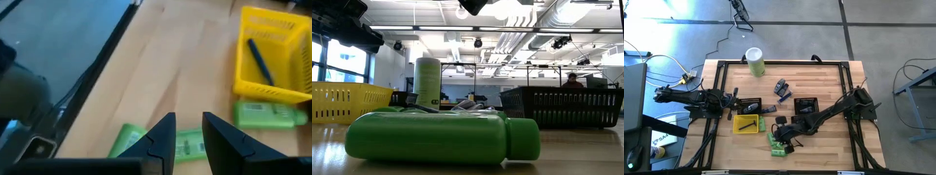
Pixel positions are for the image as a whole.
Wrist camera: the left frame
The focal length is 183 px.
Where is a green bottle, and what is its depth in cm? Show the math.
Pixel: (267, 114)
Edge pixels: (234, 114), (306, 115)
Size in pixels = sqrt((306 - 234)^2 + (115 - 114)^2) = 72 px
Physical size ≈ 10.0 cm
Depth = focal length * physical size / size in pixels = 183 * 10.0 / 72 = 25.4 cm
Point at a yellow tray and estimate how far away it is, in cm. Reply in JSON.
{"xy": [306, 70], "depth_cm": 26.7}
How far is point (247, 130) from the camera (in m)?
0.263
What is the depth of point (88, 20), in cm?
36.2
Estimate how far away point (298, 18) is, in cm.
29.8
